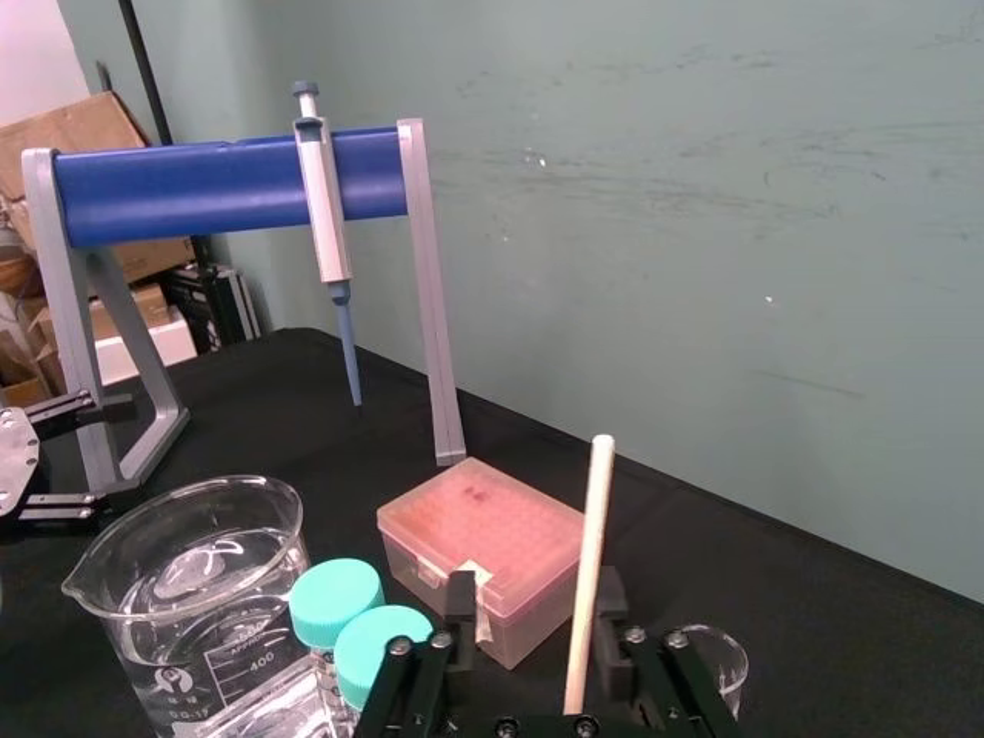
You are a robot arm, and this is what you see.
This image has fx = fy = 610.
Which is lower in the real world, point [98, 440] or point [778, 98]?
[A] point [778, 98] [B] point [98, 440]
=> [B] point [98, 440]
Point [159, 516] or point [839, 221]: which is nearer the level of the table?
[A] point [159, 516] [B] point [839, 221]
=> [A] point [159, 516]
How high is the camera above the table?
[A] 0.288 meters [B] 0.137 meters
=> [A] 0.288 meters
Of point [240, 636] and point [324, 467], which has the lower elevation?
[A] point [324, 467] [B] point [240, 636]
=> [A] point [324, 467]
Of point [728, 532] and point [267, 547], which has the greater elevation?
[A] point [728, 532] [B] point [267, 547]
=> [B] point [267, 547]
